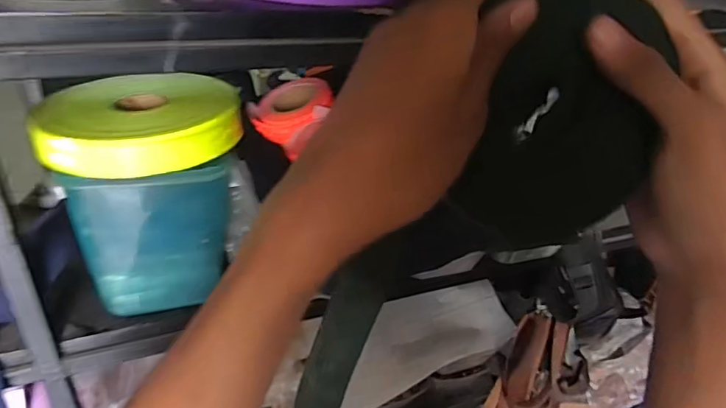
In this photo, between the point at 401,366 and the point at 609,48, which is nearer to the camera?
the point at 609,48

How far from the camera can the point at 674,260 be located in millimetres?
242

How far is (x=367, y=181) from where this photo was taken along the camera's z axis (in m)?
0.180

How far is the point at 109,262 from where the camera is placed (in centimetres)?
42.6

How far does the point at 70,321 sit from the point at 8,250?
10.8cm

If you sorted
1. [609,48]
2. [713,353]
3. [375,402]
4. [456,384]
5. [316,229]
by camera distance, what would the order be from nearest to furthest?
[316,229], [609,48], [713,353], [375,402], [456,384]

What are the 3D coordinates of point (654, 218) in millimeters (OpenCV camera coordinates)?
(136, 7, 239)

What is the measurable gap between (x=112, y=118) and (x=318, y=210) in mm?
287

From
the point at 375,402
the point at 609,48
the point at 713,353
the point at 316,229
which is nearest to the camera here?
the point at 316,229

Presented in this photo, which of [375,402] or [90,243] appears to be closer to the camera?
[90,243]

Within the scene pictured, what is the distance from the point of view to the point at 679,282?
245mm

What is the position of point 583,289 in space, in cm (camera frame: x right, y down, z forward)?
(26.9, 10.4, 62.2)

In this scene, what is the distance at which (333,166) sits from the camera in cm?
18.0

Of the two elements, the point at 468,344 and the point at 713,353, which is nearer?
the point at 713,353

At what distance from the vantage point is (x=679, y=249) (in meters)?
0.236

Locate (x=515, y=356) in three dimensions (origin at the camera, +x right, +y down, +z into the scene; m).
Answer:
(0.212, 0.211, 0.708)

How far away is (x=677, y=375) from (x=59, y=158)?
409mm

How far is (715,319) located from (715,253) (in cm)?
3.7

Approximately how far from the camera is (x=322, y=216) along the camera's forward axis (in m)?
0.178

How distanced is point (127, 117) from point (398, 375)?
1.512 ft

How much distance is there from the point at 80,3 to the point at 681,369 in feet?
1.425

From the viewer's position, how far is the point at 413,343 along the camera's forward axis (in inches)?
26.92

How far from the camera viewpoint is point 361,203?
7.08 inches
